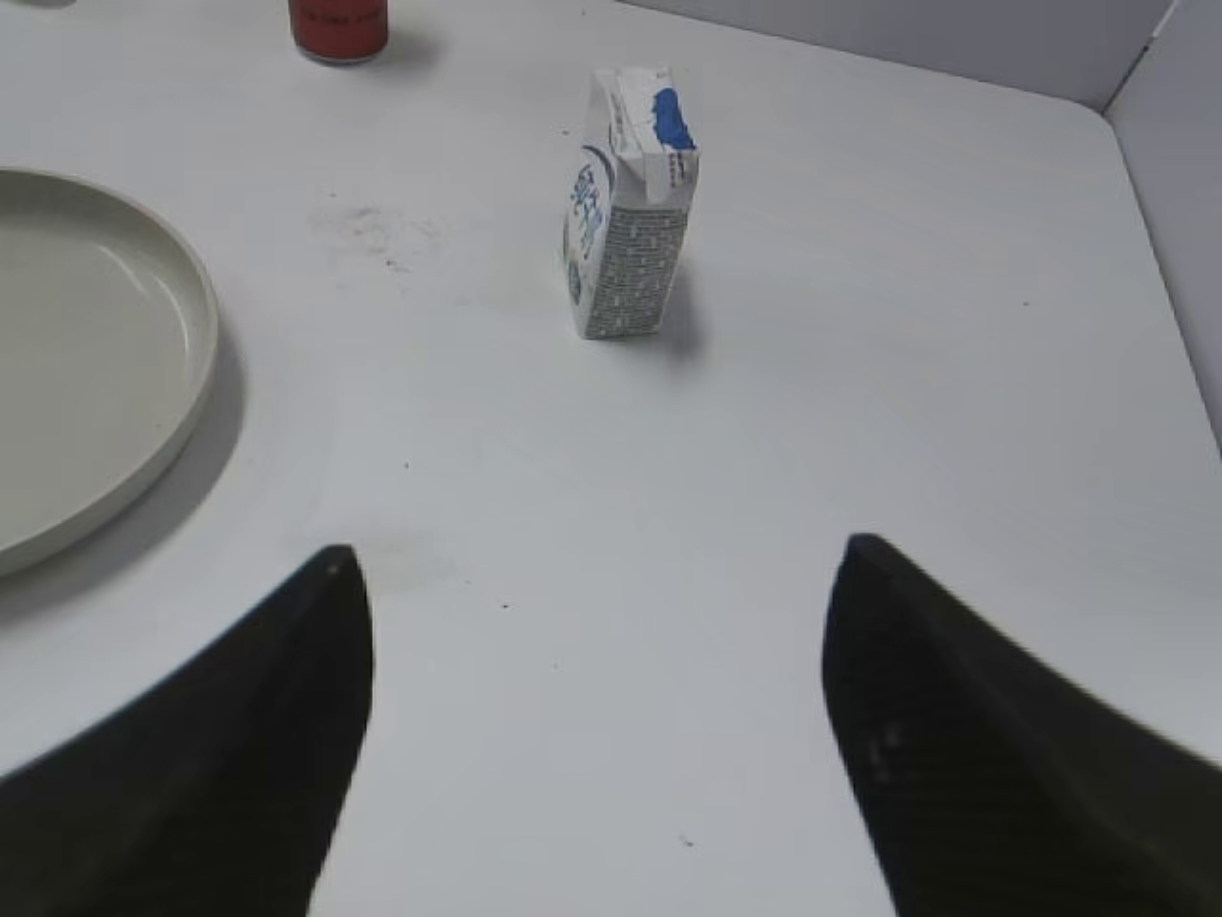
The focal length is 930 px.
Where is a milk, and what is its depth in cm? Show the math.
Location: (629, 213)
Edge pixels: (605, 338), (656, 70)
Span in the image = sqrt((656 - 605)^2 + (338 - 70)^2) = 273 px
Actual span ≈ 12.2 cm
Distance = focal length * actual span / span in the image = 930 * 12.2 / 273 = 41.6 cm
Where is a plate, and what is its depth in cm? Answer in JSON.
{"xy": [115, 325], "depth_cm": 40.8}
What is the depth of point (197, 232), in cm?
46.7
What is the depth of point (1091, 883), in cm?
6.3
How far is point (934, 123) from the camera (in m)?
0.611
